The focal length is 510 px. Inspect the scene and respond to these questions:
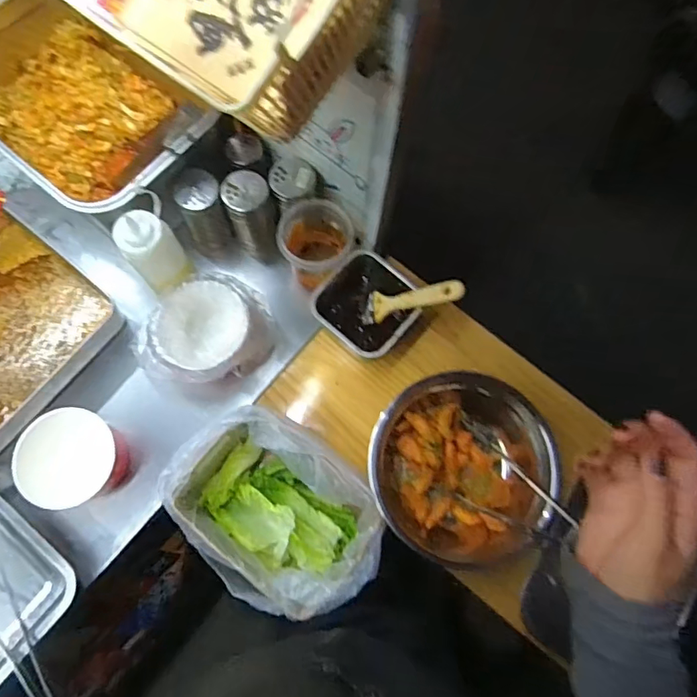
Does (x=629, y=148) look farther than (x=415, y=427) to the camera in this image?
Yes

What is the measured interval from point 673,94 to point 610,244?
0.426m

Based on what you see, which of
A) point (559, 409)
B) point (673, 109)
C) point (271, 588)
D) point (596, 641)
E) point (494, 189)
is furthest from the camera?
point (494, 189)

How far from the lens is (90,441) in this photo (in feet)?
2.012

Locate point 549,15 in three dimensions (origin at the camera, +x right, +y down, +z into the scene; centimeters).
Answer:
(63.7, -105.2, 160.7)

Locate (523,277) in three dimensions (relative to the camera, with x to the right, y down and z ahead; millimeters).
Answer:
(700, -284, 2039)

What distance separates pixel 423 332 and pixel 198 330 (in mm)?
323

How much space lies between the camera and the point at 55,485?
603mm

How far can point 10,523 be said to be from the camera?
2.127 ft

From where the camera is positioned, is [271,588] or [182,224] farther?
[182,224]

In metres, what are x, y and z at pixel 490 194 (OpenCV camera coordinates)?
(0.562, -0.610, 2.016)

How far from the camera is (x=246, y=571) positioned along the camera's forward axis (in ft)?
2.063

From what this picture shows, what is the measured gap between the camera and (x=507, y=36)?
1.711 m

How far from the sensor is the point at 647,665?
1.000 feet

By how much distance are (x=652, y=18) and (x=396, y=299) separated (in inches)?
53.55

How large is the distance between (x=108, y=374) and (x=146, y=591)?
38.7 centimetres

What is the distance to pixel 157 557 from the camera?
79.8 cm

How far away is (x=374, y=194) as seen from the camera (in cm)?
57.5

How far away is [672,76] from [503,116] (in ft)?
1.911

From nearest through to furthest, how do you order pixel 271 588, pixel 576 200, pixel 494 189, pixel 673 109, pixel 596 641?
1. pixel 596 641
2. pixel 271 588
3. pixel 673 109
4. pixel 576 200
5. pixel 494 189

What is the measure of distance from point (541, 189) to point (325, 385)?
148.6 centimetres

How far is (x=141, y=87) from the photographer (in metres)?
0.776

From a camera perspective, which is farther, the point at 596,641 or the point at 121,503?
the point at 121,503
